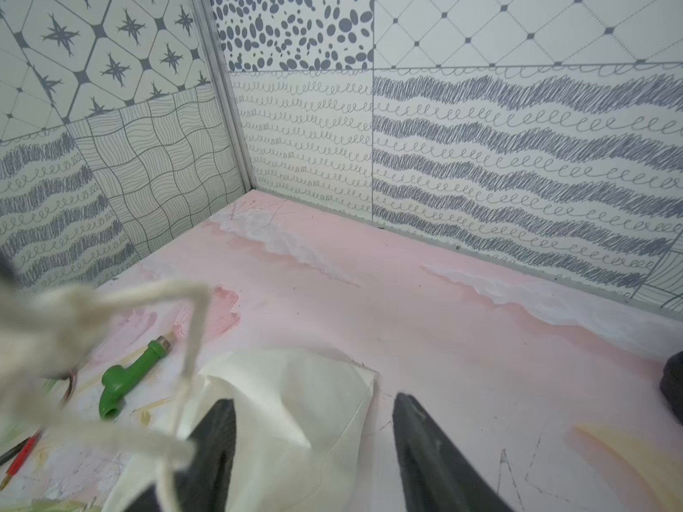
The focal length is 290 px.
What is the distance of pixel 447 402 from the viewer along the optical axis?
0.343 m

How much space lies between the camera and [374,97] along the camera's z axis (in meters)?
0.497

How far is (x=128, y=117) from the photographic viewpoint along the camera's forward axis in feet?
1.718

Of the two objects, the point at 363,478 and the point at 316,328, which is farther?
the point at 316,328

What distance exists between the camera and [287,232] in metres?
0.612

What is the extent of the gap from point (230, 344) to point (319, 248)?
0.239 m

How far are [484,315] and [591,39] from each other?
0.320 metres

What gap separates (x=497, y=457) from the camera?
304mm

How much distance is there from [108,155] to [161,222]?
0.560ft

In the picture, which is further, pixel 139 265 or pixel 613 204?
pixel 139 265

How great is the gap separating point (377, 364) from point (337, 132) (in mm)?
412

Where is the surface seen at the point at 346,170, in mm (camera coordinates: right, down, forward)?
(7, -171, 611)

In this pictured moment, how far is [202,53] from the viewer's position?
611 millimetres

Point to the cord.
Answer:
[191,355]

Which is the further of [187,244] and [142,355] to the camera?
[187,244]

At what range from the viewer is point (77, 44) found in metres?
0.431

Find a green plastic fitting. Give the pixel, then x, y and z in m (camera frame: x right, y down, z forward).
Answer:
[129, 376], at (-0.280, 0.148, 0.352)

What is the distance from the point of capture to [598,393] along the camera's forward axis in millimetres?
346

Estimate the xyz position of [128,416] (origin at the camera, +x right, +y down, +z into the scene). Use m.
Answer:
(-0.267, 0.187, 0.335)
